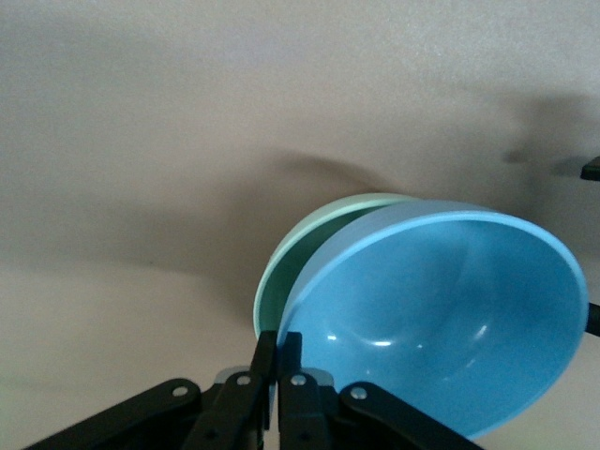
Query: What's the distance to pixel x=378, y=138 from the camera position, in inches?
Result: It's about 8.3 inches away.
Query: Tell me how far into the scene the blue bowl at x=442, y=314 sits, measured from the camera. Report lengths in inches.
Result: I'd estimate 7.8 inches.
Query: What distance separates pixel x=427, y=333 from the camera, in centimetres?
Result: Roughly 20.3 centimetres from the viewpoint.
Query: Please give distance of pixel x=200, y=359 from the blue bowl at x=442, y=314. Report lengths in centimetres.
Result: ~18.2 centimetres
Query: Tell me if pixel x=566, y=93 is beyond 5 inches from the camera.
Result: Yes
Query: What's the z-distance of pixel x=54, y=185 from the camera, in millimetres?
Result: I'd say 213 millimetres.
